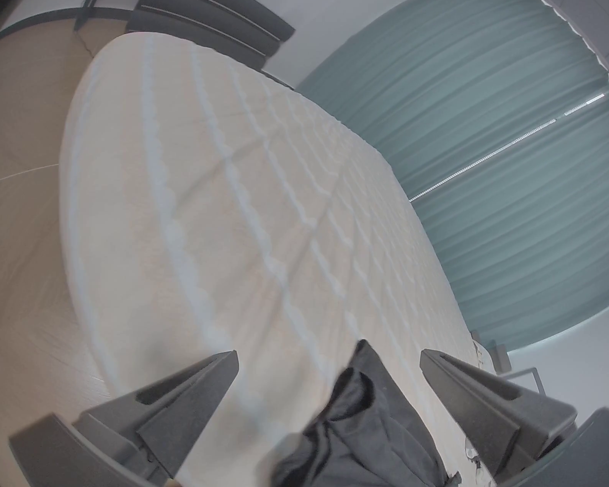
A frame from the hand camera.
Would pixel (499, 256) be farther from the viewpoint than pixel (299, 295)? Yes.
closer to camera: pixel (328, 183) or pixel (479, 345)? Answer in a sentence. Between pixel (328, 183) and pixel (479, 345), the one more in the foreground is pixel (328, 183).
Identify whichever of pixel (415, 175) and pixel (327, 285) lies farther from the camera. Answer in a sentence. For pixel (415, 175) versus pixel (327, 285), the deeper object is pixel (415, 175).
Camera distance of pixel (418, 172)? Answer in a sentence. Seen from the camera, pixel (418, 172) lies at a depth of 138.4 cm.
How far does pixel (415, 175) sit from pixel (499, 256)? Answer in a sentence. The actual distance between pixel (499, 256) and pixel (415, 175) is close to 94.1 cm.
